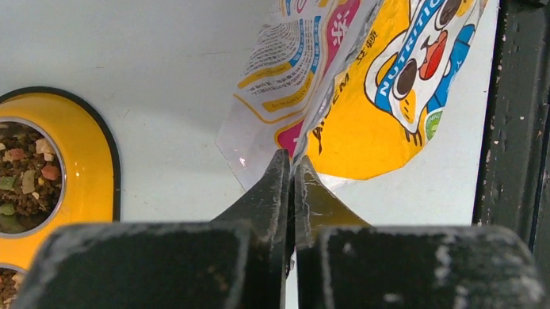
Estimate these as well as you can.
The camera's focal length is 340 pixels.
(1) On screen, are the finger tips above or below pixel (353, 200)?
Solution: above
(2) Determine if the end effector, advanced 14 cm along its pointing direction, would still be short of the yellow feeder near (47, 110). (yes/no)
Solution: yes
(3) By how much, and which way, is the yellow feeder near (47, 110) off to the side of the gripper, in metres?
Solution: 0.295 m left
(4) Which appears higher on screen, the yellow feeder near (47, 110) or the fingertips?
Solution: the yellow feeder near (47, 110)
